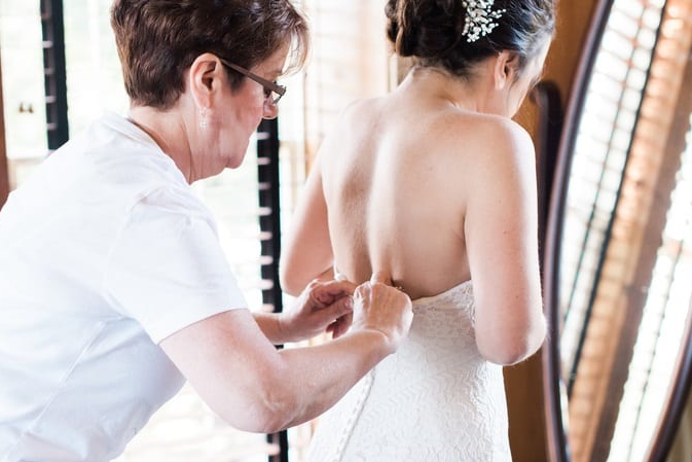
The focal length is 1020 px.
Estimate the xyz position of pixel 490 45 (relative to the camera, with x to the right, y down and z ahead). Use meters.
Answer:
(0.20, -0.26, 1.45)

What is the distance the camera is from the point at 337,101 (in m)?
2.79

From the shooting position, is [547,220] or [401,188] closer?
[401,188]

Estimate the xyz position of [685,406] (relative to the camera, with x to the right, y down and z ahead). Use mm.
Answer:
(773, 401, 2342)

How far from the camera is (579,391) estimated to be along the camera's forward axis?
254 centimetres

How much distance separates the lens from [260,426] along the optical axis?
1044mm

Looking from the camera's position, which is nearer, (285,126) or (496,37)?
(496,37)

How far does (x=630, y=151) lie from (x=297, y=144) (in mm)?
889

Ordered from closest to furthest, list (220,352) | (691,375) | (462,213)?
(220,352), (462,213), (691,375)

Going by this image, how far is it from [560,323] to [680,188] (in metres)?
0.46

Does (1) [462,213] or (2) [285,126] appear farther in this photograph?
(2) [285,126]

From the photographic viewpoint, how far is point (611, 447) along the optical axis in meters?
2.45

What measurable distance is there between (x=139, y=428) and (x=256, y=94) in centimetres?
42

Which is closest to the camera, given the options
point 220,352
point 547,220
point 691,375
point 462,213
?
point 220,352

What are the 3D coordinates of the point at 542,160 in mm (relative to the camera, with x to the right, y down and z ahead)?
(500, -181, 2628)

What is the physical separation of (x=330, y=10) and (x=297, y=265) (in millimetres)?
1204

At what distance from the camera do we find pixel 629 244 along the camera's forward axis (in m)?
2.45

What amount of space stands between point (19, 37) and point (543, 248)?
4.59 feet

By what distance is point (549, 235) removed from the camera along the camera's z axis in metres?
2.58

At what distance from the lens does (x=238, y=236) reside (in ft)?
9.05

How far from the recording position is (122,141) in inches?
44.4

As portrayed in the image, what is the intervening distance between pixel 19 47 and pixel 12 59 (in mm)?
31

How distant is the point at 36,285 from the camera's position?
1.10 meters
